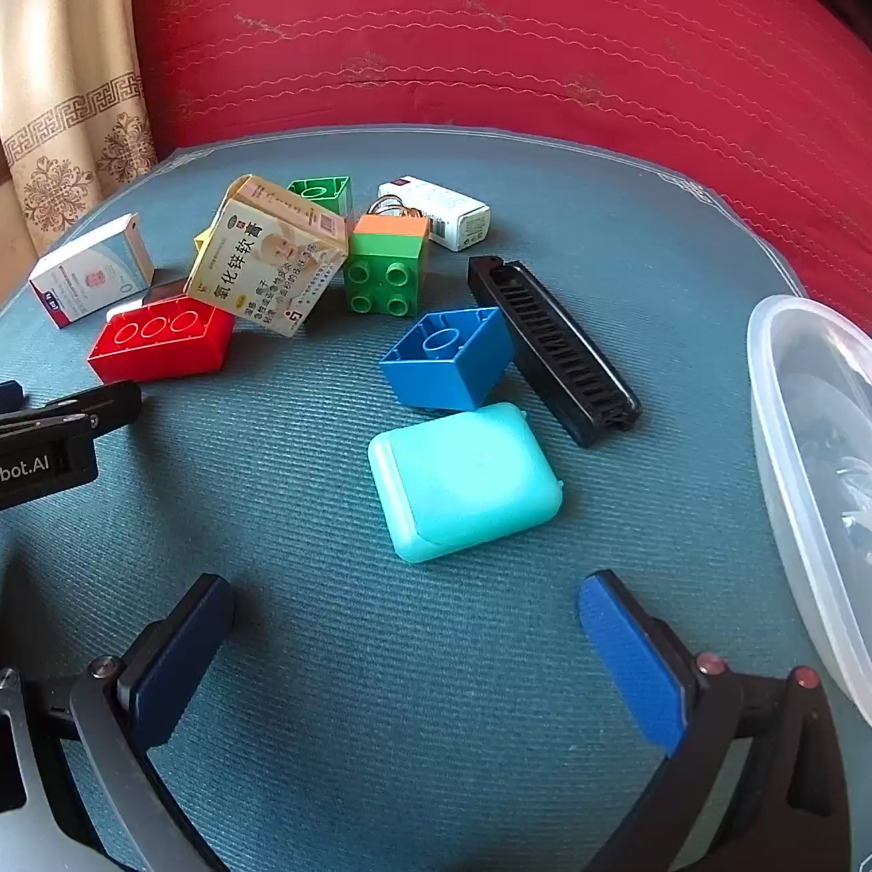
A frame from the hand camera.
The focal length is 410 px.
Is the width of the blue brick at x=440, y=376 shorter than 9 centimeters? Write 1 for yes and 0 for no.
1
Is the turquoise case at x=463, y=479 narrow enough for fingers limited to a 3 centimeters opening? Write 1 for yes and 0 for no.
0
Which direction in the image, down or up, should the turquoise case at x=463, y=479 be moved toward the green toy block at x=384, y=267?
up
quick one: does the black comb move right or left to get to the green toy block at x=384, y=267?
left
Looking through the camera, how would the black comb at x=559, y=361 have to move, left/right, up/down and forward/back, to end up at the turquoise case at x=463, y=479? Give it in centimetres. Round it.
left: 4 centimeters / down: 4 centimeters / back: 3 centimeters
